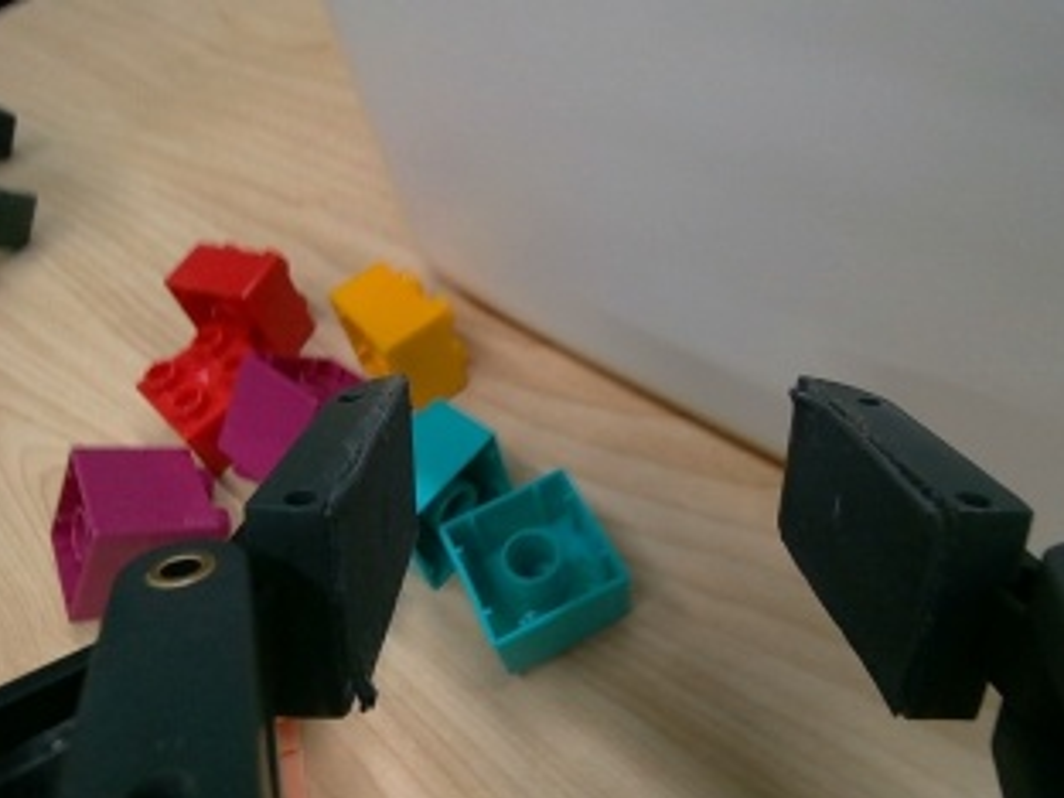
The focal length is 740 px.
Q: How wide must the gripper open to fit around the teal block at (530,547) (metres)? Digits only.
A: 0.032
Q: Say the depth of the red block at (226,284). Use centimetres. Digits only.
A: 21.6
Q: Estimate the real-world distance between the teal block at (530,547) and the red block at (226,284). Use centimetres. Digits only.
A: 12.4
